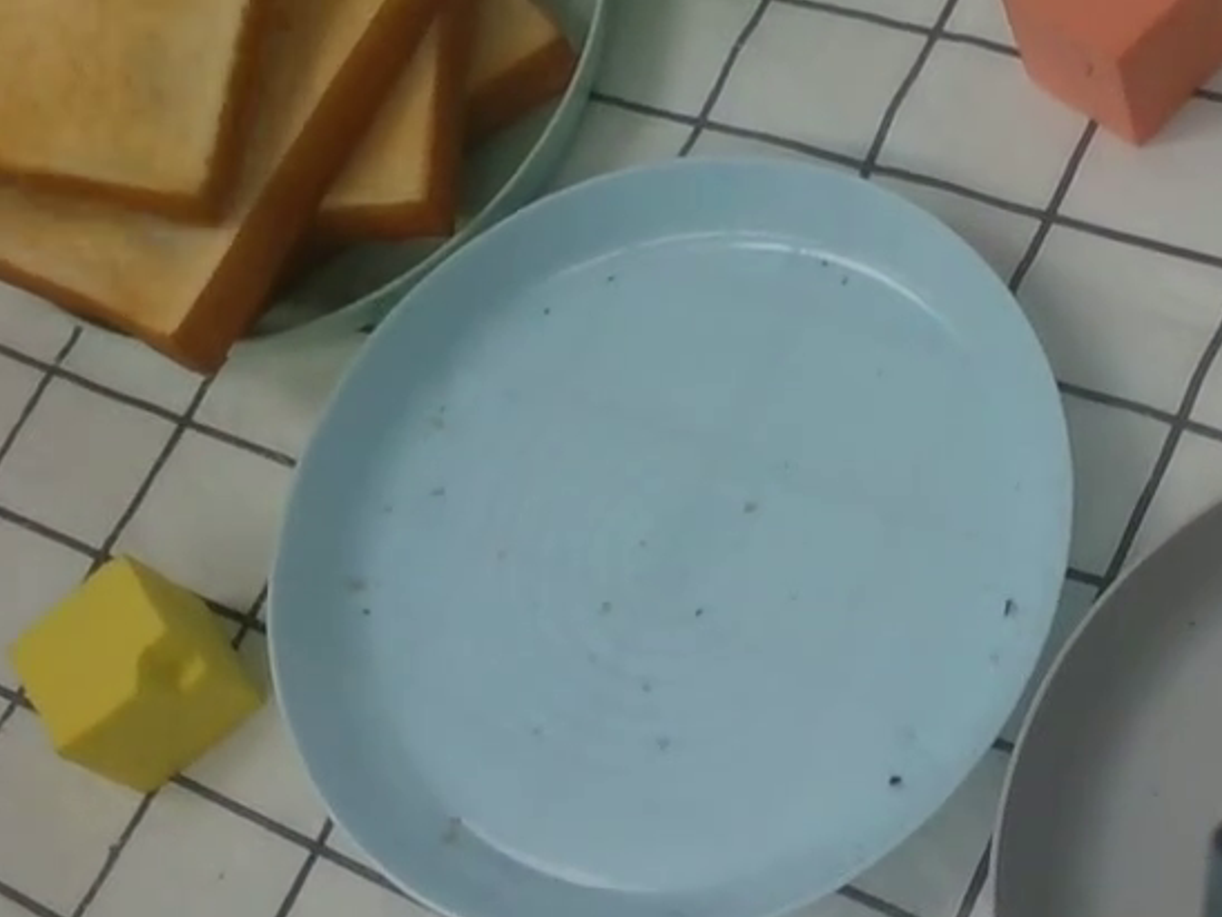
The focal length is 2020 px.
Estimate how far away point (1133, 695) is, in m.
0.407
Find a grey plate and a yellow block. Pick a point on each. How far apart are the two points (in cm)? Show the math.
Grey plate: pixel (1167, 686), depth ≈ 40.7 cm
Yellow block: pixel (134, 668), depth ≈ 45.5 cm
Difference across the image ≈ 22.2 cm
Depth difference = 45.5 - 40.7 = 4.8 cm
Straight-line distance = √(difference across the image² + depth difference²) = √(22.2² + 4.8²) = 22.7 cm
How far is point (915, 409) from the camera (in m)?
0.453
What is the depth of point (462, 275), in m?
0.492
